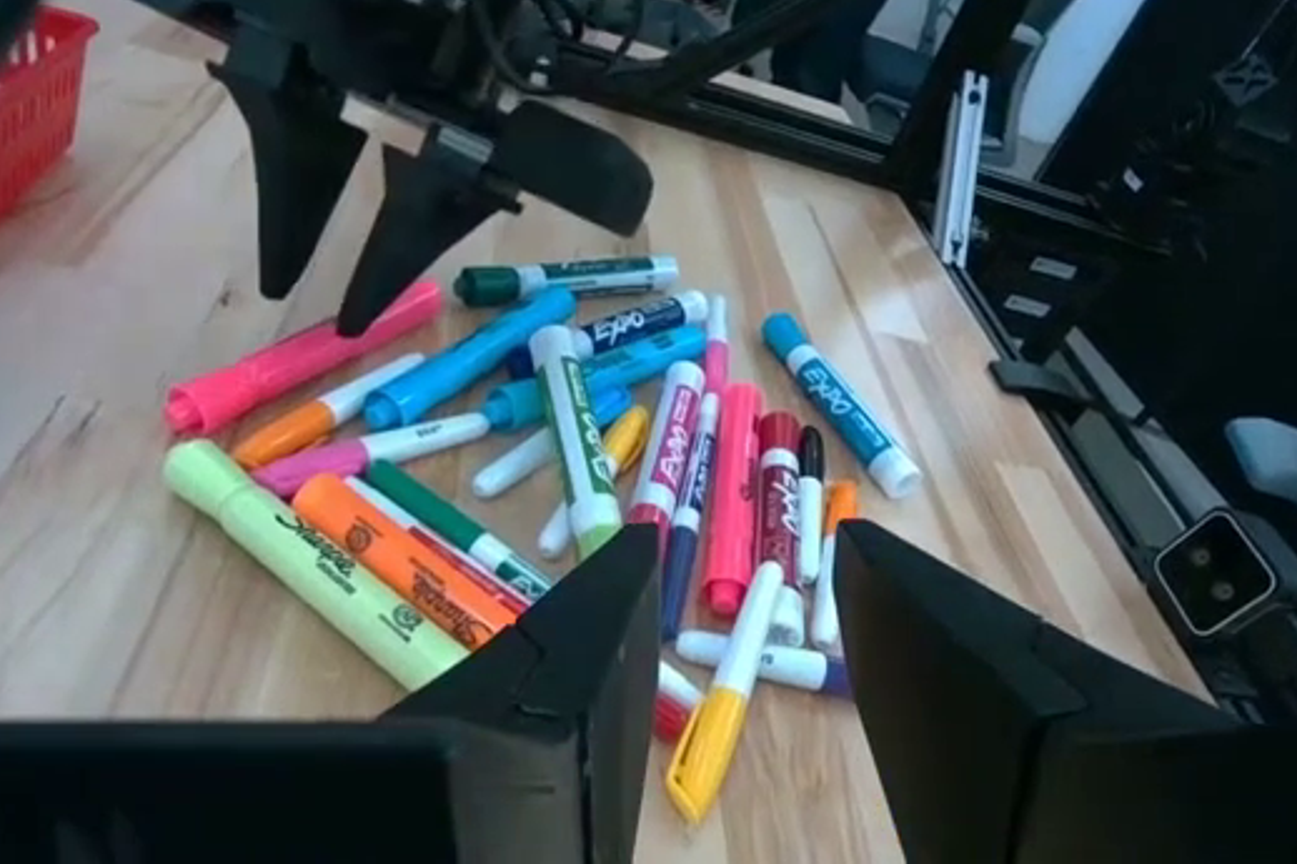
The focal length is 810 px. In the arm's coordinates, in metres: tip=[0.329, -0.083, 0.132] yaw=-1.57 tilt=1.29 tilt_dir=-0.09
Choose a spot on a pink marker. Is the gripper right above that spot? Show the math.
Pink marker: at (394, 447)
Where the gripper would land: below the picture
Gap right in the picture ~ -0.080 m
Gap up in the picture ~ 0.145 m
Picture right, in the arm's axes = (cos(yaw), sin(yaw)) = (cos(-1.57), sin(-1.57)) = (0.001, -1.000)
Picture up, in the arm's axes = (-sin(yaw), cos(yaw)) = (1.000, 0.001)
Move = gap right * picture right + gap up * picture up = -0.080 * (0.001, -1.000) + 0.145 * (1.000, 0.001) = (0.145, 0.080) m
Goal = tip + move = (0.329, -0.083) + (0.145, 0.080) = (0.474, -0.003) m
Distance to move = sqrt(0.145**2 + 0.080**2) = 0.166 m
Lined up (within 0.02 m)? 0.166 >= 0.02, so no
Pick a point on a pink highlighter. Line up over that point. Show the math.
Pink highlighter: at (211, 399)
Where the gripper would land: below the picture
Gap right in the picture ~ -0.139 m
Gap up in the picture ~ 0.141 m
Picture right, in the arm's axes = (cos(yaw), sin(yaw)) = (cos(-1.57), sin(-1.57)) = (0.001, -1.000)
Picture up, in the arm's axes = (-sin(yaw), cos(yaw)) = (1.000, 0.001)
Move = gap right * picture right + gap up * picture up = -0.139 * (0.001, -1.000) + 0.141 * (1.000, 0.001) = (0.141, 0.139) m
Goal = tip + move = (0.329, -0.083) + (0.141, 0.139) = (0.470, 0.056) m
Distance to move = sqrt(0.141**2 + 0.139**2) = 0.198 m
Lined up to begin with (within 0.02 m)? 0.198 >= 0.02, so no
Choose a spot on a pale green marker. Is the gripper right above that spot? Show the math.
Pale green marker: at (579, 442)
Where the gripper would land: below the picture
Gap right in the picture ~ -0.017 m
Gap up in the picture ~ 0.150 m
Picture right, in the arm's axes = (cos(yaw), sin(yaw)) = (cos(-1.57), sin(-1.57)) = (0.001, -1.000)
Picture up, in the arm's axes = (-sin(yaw), cos(yaw)) = (1.000, 0.001)
Move = gap right * picture right + gap up * picture up = -0.017 * (0.001, -1.000) + 0.150 * (1.000, 0.001) = (0.150, 0.017) m
Goal = tip + move = (0.329, -0.083) + (0.150, 0.017) = (0.479, -0.066) m
Distance to move = sqrt(0.150**2 + 0.017**2) = 0.151 m
Lined up (within 0.02 m)? 0.151 >= 0.02, so no
